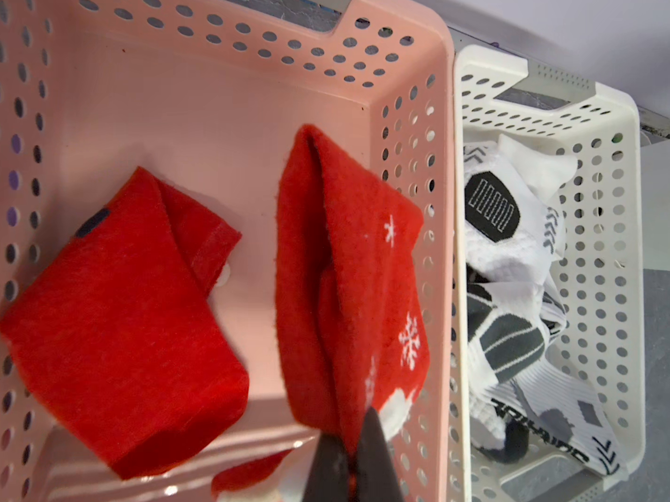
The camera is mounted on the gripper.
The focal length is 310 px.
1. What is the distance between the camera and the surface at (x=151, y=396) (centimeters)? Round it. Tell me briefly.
In camera coordinates, the surface at (x=151, y=396) has a depth of 18 cm.
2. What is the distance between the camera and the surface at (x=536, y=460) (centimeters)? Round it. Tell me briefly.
In camera coordinates, the surface at (x=536, y=460) has a depth of 26 cm.
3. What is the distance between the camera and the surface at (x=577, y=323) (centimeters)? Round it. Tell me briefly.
In camera coordinates, the surface at (x=577, y=323) has a depth of 31 cm.
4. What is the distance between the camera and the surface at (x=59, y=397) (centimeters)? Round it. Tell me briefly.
In camera coordinates, the surface at (x=59, y=397) has a depth of 15 cm.
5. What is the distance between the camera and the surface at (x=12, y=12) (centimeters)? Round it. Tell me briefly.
In camera coordinates, the surface at (x=12, y=12) has a depth of 13 cm.
